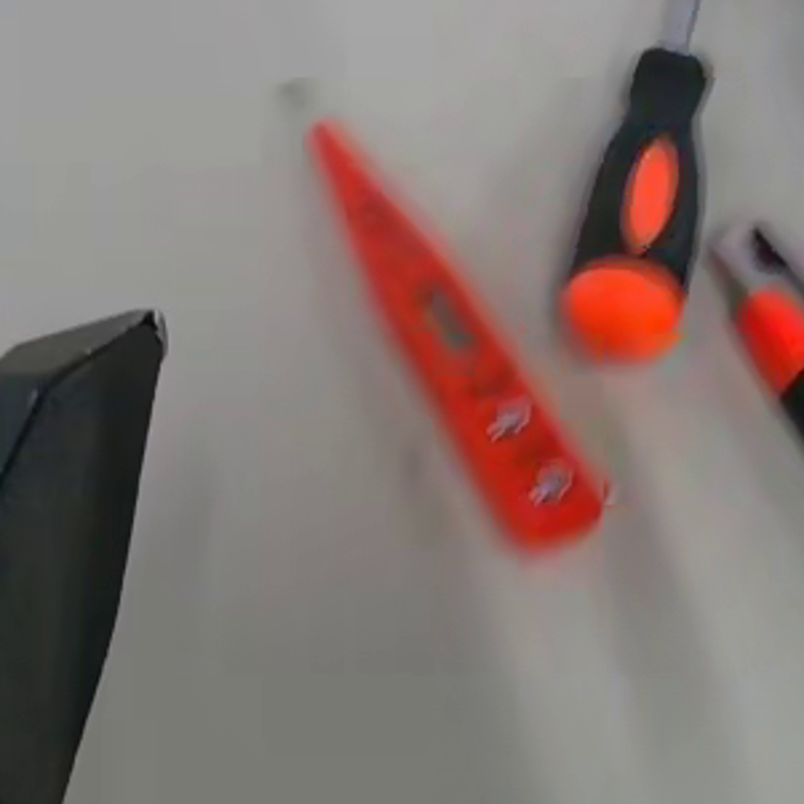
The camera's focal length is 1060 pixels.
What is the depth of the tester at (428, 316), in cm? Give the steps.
True size: about 1.7 cm
Endpoints: (394, 340), (469, 288)
Size in the image = sqrt((469 - 394)^2 + (340 - 288)^2) = 91 px
Distance = focal length * true size / size in the image = 1060 * 1.7 / 91 = 19.8 cm
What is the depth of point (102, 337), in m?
0.092
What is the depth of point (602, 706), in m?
0.163
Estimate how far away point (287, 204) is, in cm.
21.7
